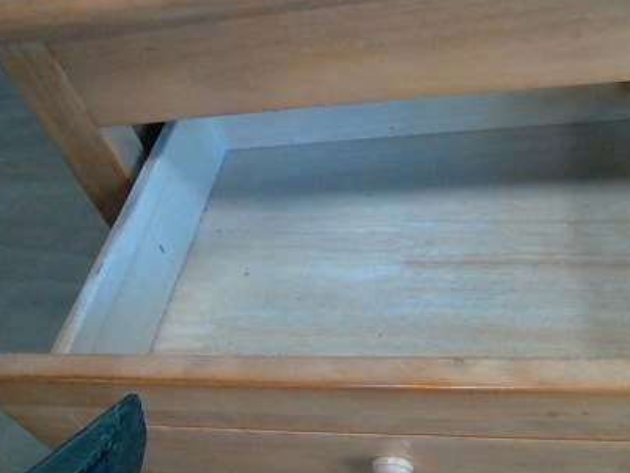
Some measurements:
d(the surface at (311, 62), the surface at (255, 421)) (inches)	7.0
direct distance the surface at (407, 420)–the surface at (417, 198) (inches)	8.8
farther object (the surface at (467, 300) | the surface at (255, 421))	surface at (467, 300)
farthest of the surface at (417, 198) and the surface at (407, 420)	surface at (417, 198)
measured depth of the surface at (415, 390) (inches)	8.9
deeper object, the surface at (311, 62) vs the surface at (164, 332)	surface at (164, 332)
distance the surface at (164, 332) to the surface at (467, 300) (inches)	7.6
